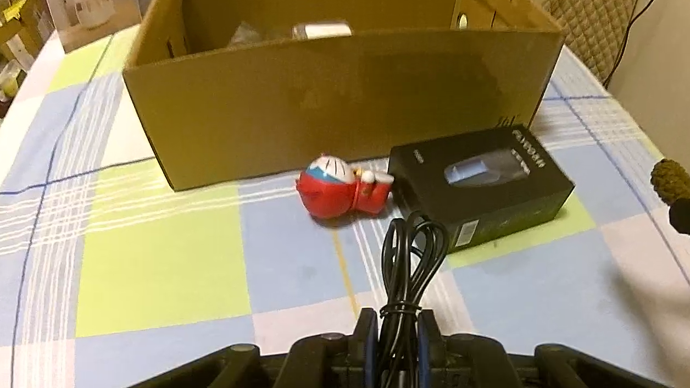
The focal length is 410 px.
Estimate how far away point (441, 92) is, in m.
0.31
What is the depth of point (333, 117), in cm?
29.9
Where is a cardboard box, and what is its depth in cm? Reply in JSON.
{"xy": [222, 112], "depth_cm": 26.3}
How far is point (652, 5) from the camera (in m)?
0.77
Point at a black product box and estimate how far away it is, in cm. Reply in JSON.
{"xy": [488, 184], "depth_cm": 29.3}
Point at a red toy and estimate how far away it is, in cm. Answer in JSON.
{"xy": [332, 189], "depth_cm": 28.2}
